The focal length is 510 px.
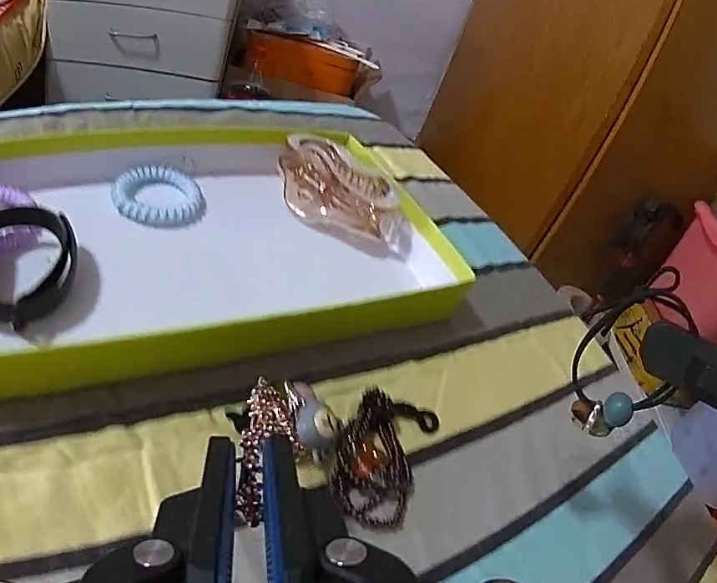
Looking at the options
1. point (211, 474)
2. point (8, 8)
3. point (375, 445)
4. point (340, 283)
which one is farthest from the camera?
point (8, 8)

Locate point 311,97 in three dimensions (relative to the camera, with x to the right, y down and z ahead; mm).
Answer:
(-102, -489, 1230)

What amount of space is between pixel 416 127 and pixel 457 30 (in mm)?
353

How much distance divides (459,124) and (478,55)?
19.8cm

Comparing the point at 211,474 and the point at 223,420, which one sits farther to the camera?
the point at 223,420

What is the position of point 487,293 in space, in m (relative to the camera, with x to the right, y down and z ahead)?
(0.088, 0.001, 0.341)

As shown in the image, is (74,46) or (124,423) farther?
(74,46)

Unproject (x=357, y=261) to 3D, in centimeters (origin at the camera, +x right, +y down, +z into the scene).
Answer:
(0.0, -1.8, 31.0)

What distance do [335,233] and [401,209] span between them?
0.05 metres

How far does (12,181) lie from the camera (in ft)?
0.79

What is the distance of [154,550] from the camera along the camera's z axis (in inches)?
2.84

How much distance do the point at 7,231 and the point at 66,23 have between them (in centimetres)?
89.8

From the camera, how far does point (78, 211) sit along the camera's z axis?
0.25 m

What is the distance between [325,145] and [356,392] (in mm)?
174

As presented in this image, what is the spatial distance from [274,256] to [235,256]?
23 mm

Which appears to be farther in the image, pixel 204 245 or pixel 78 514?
pixel 204 245

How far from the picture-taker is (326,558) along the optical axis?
0.07 metres

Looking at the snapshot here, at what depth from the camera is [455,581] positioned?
0.19 m

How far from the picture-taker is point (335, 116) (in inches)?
18.12

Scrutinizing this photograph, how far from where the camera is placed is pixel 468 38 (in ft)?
4.29

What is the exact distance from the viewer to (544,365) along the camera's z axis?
311 millimetres

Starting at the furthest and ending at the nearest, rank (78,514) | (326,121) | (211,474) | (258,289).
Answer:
1. (326,121)
2. (258,289)
3. (78,514)
4. (211,474)

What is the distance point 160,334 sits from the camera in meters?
0.18
